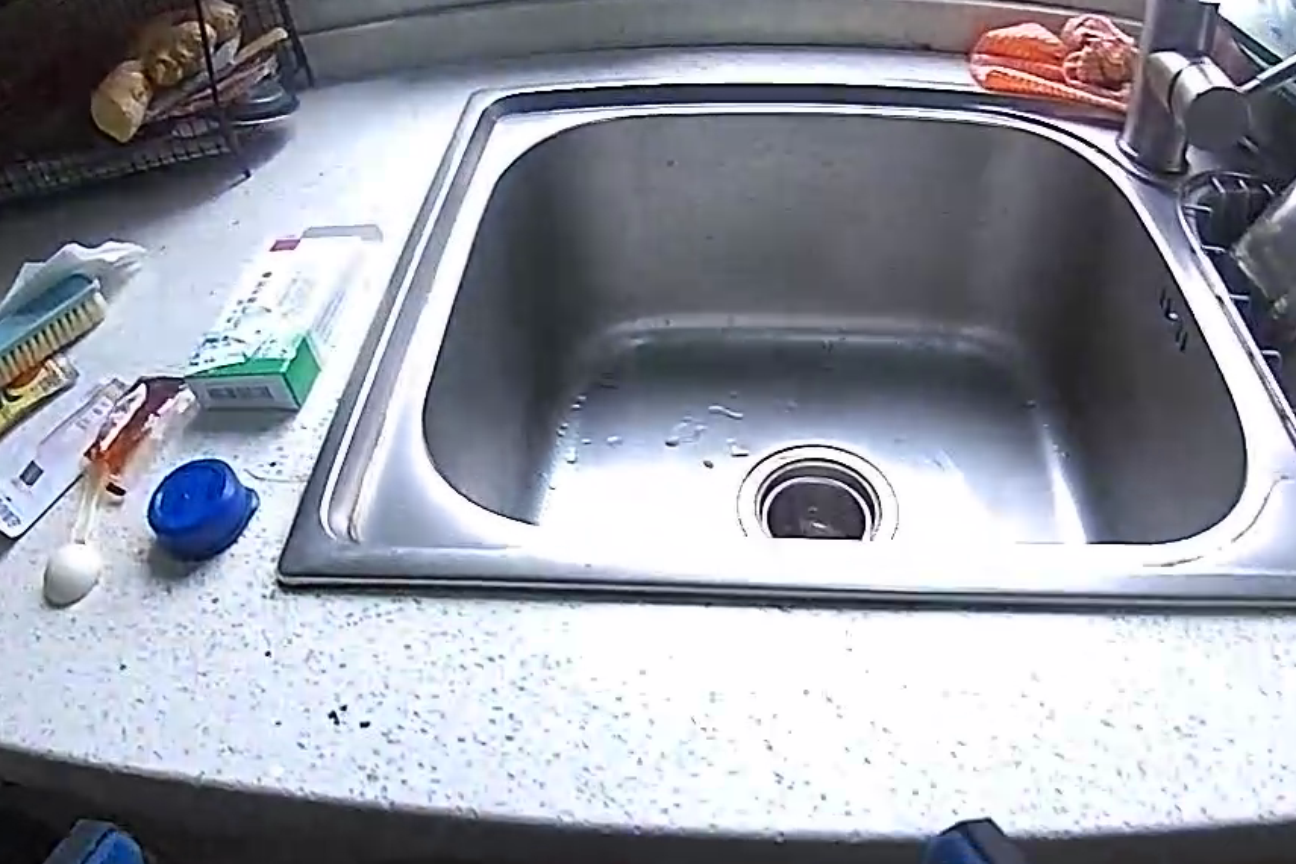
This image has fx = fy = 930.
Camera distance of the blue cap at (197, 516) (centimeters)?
36.0 cm

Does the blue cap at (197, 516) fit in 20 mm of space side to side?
no

